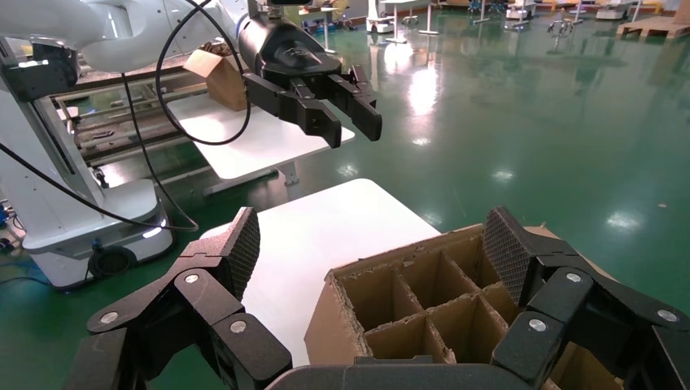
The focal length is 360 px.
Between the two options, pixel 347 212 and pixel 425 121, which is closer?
pixel 347 212

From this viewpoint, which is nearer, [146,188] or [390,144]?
[146,188]

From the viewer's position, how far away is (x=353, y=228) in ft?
3.28

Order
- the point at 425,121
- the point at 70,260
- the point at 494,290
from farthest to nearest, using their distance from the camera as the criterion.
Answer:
1. the point at 425,121
2. the point at 70,260
3. the point at 494,290

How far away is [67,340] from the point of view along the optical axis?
145.3 centimetres

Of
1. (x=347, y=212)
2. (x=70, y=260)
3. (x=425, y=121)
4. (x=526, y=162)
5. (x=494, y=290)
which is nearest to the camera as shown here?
(x=494, y=290)

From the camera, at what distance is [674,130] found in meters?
2.58

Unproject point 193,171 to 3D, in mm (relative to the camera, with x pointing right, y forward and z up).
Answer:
(-1101, 2525, 200)

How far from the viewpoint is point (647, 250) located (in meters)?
1.63

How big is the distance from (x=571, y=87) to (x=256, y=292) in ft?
12.42

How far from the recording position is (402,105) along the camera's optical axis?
3.34 metres

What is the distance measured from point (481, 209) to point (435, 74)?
2544mm

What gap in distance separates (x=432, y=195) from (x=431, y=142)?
0.70 meters

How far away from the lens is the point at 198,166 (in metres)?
2.59

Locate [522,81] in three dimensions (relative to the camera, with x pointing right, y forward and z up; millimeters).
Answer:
(1803, 3629, 1210)

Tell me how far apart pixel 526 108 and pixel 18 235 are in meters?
3.74

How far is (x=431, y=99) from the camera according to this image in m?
3.39

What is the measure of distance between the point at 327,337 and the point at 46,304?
1818 mm

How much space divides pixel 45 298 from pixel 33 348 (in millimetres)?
306

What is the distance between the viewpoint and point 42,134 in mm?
1213

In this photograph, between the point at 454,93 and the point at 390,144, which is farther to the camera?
the point at 454,93

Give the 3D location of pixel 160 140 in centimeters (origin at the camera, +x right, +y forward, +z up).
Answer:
(-125.3, 236.7, 39.5)

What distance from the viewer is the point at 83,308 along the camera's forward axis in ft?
5.23
